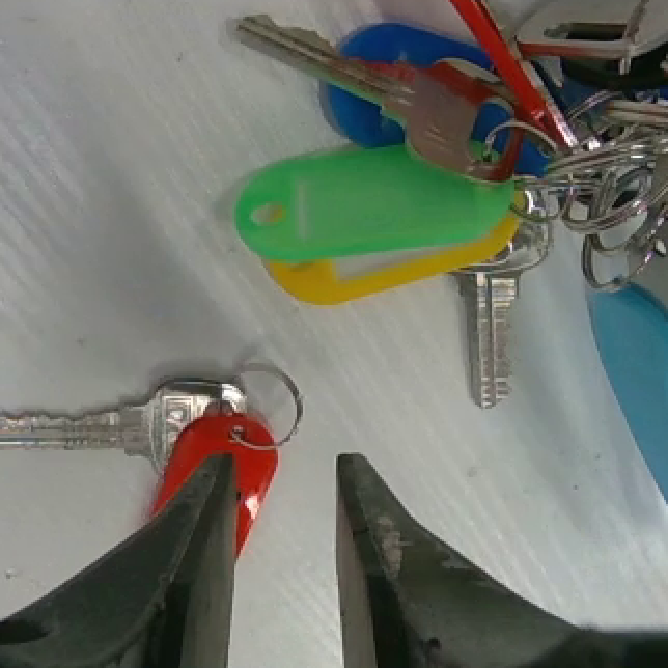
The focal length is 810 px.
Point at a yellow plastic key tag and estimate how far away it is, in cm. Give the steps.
Pixel: (316, 283)
Endpoints: (281, 287), (509, 242)
Span in the image = √((509 - 281)² + (287 - 242)²) = 232 px
Actual span ≈ 4.4 cm
Depth = focal length · actual span / span in the image = 810 · 4.4 / 232 = 15.4 cm
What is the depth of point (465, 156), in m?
0.134
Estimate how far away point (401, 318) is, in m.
0.166
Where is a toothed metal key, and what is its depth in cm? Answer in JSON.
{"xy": [146, 428], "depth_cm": 16.7}
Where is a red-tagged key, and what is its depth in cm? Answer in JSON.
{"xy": [214, 434], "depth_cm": 16.6}
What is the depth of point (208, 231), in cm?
15.2
